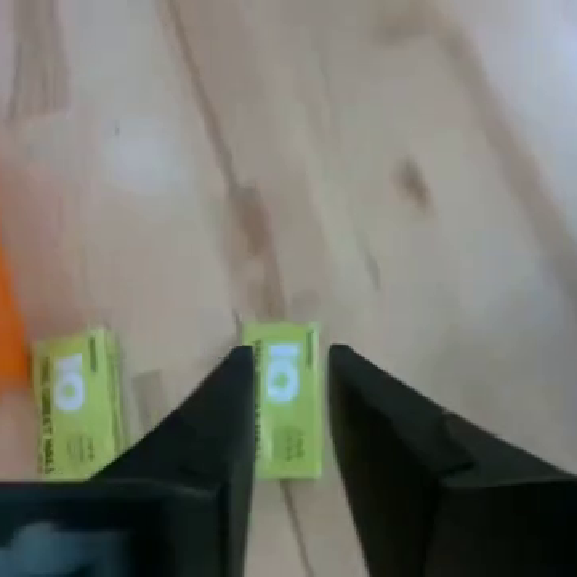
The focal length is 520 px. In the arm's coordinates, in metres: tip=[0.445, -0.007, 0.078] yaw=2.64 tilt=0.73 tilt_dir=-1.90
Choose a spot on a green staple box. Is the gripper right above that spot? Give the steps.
Green staple box: pixel (284, 343)
Where the gripper would land: (316, 416)
Offset right in the image ≈ -0.011 m
Offset up in the image ≈ 0.026 m
Image right, in the arm's axes = (cos(yaw), sin(yaw)) = (cos(2.64), sin(2.64)) = (-0.877, 0.481)
Image up, in the arm's axes = (-sin(yaw), cos(yaw)) = (-0.481, -0.877)
Move = offset right * image right + offset up * image up = -0.011 * (-0.877, 0.481) + 0.026 * (-0.481, -0.877) = (-0.003, -0.028) m
Target = tip + move = (0.445, -0.007) + (-0.003, -0.028) = (0.442, -0.035) m
Length of the move = sqrt((-0.003)^2 + (-0.028)^2) = 0.028 m
Lined up (within 0.02 m)? 0.028 >= 0.02, so no
